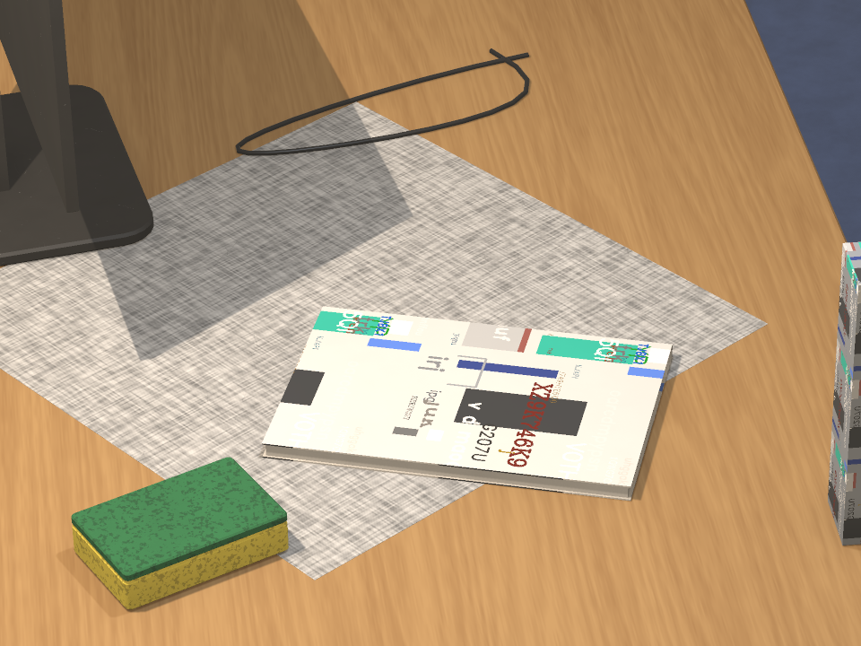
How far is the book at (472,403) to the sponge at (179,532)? 0.24 m
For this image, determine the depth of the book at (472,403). 2.25 m
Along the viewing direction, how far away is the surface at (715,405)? 2.26 m
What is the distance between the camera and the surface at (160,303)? 2.37 m
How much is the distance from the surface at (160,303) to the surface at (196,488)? 0.25 m
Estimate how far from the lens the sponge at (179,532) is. 2.11 m
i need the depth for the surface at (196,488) 2.15 m
